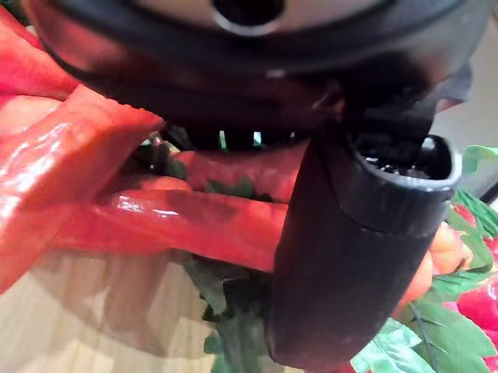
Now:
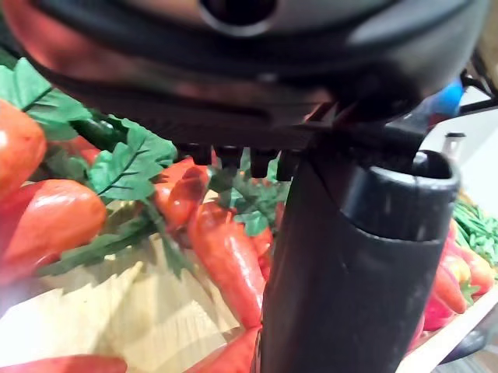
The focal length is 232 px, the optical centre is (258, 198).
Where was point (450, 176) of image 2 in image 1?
on the gripper
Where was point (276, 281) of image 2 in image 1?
on the gripper
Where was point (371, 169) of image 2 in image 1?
on the gripper
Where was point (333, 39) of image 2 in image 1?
on the gripper
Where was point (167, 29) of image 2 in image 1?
on the gripper
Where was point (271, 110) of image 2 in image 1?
on the gripper
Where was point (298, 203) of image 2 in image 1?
on the gripper
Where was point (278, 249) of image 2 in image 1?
on the gripper
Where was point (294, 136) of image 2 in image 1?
on the gripper
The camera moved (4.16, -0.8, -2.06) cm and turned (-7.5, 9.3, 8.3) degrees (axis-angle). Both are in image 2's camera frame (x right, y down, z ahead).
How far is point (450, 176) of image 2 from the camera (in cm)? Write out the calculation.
Match in image 1: it moves with the camera, so can't triangulate
Depth by eye ≈ 4.4 cm
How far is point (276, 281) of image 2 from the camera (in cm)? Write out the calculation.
Match in image 1: it moves with the camera, so can't triangulate
Depth by eye ≈ 6.7 cm
